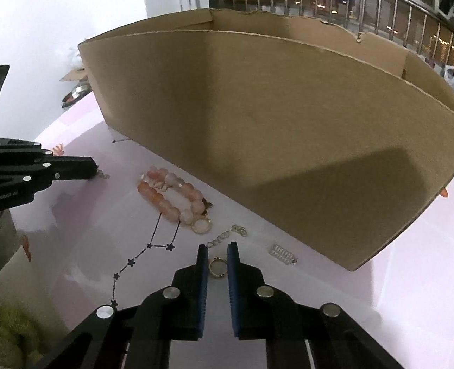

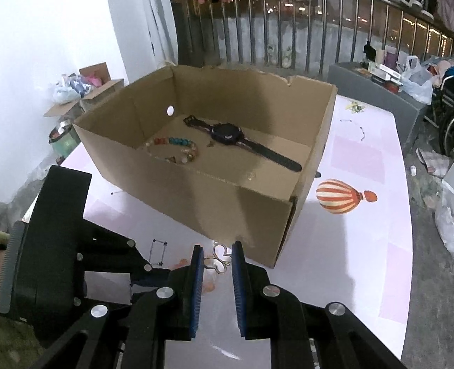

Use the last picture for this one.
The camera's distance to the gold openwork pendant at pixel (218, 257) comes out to 0.21 m.
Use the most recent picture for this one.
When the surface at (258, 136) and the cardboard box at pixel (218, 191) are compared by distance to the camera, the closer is the cardboard box at pixel (218, 191).
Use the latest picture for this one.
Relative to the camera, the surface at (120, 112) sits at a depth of 0.30 m.
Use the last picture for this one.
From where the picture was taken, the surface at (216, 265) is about 0.21 m away.
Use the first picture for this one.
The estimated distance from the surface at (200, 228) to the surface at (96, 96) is 0.20 m.
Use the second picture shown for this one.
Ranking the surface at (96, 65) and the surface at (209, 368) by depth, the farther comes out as the surface at (96, 65).
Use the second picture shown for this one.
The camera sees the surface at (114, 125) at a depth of 0.30 m.
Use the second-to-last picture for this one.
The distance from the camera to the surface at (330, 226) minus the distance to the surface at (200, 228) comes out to -0.04 m.
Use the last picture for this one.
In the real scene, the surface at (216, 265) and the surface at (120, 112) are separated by 0.27 m, point to point.
